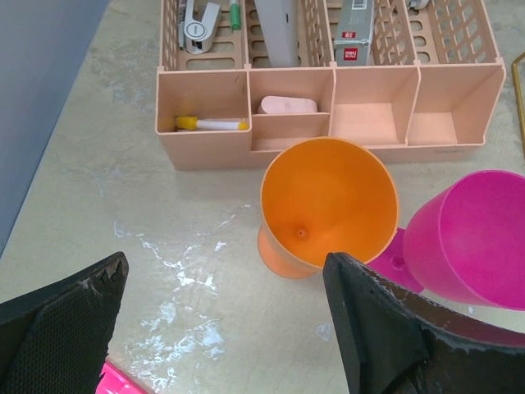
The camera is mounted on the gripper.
**Suppose a grasp at the current spot misses the orange cup at [329, 199]. Seen from the camera, which side of the orange cup at [329, 199] did the empty grasp land on, right or left?
1. left
2. right**
1.

**Would pulling the pink cup at [490, 248] toward the orange cup at [329, 199] mean dragging it to the right in the image?
1. yes
2. no**
2.

